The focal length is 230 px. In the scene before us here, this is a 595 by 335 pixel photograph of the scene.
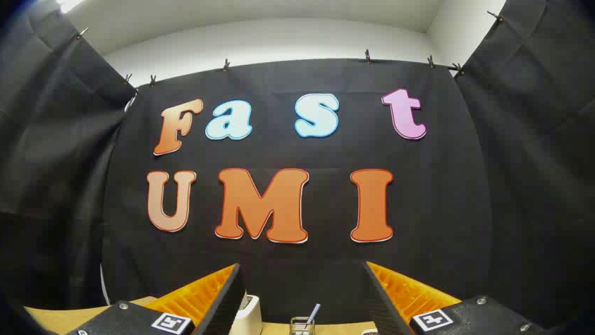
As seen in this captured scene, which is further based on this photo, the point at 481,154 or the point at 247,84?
the point at 247,84

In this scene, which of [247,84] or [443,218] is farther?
[247,84]

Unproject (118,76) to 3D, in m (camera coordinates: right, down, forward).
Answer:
(-1.277, -0.751, 1.147)

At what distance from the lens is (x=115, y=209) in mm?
924

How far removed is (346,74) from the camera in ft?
3.46

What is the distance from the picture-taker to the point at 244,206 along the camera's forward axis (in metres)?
0.82

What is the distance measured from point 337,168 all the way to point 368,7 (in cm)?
217.4

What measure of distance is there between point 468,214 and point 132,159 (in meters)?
1.61

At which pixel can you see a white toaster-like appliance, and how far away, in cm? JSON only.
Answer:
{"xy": [245, 324], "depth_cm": 44.8}

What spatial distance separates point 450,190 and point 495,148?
326mm

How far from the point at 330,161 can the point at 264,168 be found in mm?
249

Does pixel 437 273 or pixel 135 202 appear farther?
pixel 135 202

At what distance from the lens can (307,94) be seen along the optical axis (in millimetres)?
1016

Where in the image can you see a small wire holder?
(303,332)

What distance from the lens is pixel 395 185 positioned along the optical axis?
78.5cm

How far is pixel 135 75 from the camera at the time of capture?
6.235ft

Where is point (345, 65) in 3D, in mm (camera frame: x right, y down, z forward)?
(249, -610, 1084)

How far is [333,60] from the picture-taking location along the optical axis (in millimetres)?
1119

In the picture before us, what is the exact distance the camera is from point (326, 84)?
1.03 m
